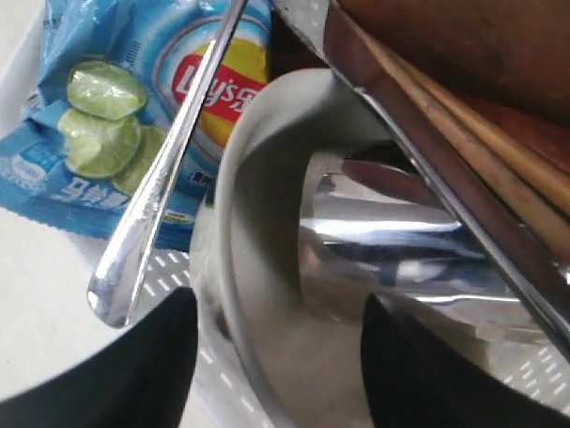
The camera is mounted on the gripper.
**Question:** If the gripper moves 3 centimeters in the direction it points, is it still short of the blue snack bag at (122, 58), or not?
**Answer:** yep

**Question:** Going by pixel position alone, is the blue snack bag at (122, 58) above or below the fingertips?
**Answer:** above

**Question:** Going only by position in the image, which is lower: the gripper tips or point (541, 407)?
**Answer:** point (541, 407)

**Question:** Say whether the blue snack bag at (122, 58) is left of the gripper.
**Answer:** yep

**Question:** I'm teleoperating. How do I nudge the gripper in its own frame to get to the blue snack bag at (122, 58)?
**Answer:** 4.8 centimeters to the left; 6.6 centimeters up; 5.6 centimeters forward

